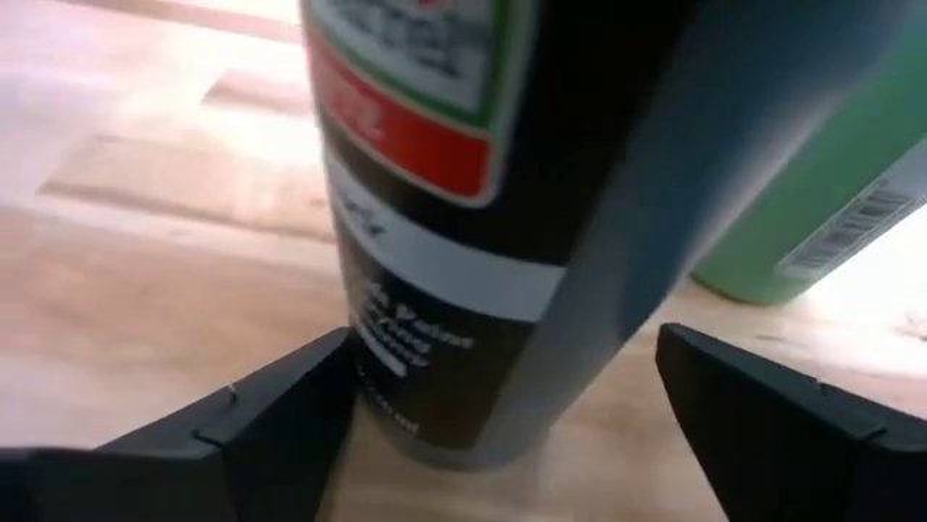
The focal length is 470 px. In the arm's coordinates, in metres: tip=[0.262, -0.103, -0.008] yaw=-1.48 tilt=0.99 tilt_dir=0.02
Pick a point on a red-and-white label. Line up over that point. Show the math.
Red-and-white label: pixel (420, 145)
Going straight down, the gripper lands at: (507, 368)
Error right in the picture ≈ -0.022 m
Error up in the picture ≈ -0.015 m (measured parallel to the ground, though from here the point appears above the landing spot)
Picture right, in the arm's axes = (cos(yaw), sin(yaw)) = (cos(-1.48), sin(-1.48)) = (0.091, -0.996)
Picture up, in the arm's axes = (-sin(yaw), cos(yaw)) = (0.996, 0.091)
Move = error right * picture right + error up * picture up = -0.022 * (0.091, -0.996) + (-0.015) * (0.996, 0.091) = (-0.017, 0.021) m
Goal = tip + move = (0.262, -0.103) + (-0.017, 0.021) = (0.245, -0.082) m
Length of the move = sqrt((-0.017)^2 + 0.021^2) = 0.027 m
Lined up before the move (within 0.02 m)? 0.027 >= 0.02, so no
